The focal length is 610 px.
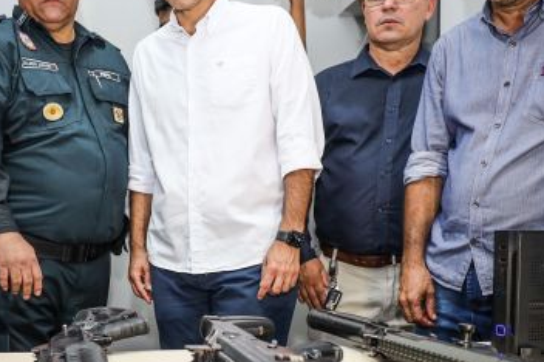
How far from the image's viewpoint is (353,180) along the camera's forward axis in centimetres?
256

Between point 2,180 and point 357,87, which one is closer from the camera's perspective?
point 2,180

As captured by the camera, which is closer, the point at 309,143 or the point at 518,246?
the point at 518,246

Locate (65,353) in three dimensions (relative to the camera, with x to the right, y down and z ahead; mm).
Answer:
(-361, 300, 997)

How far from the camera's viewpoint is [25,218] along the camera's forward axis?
6.46ft

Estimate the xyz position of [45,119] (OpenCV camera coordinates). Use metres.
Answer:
(-0.79, -0.21, 2.07)

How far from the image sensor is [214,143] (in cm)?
203

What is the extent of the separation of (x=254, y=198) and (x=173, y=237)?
293 mm

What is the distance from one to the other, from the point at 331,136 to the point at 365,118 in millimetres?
158

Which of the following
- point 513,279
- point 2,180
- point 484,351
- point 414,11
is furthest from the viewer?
point 414,11

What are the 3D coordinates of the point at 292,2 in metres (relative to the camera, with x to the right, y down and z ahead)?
(0.08, -0.89, 3.31)

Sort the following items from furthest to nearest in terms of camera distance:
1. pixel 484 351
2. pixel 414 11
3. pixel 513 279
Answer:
1. pixel 414 11
2. pixel 513 279
3. pixel 484 351

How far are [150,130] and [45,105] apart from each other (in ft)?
1.24

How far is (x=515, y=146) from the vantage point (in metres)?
1.93

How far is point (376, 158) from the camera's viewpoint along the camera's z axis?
2563 millimetres

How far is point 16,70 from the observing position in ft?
6.83

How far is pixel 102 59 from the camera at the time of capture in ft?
7.62

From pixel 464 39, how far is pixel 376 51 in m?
0.62

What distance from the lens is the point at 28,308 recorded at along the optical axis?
1.93 metres

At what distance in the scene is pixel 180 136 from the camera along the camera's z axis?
2.05 metres

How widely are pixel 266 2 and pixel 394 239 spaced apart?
2487mm

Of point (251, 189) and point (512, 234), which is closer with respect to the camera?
point (512, 234)

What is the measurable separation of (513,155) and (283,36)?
2.63 feet
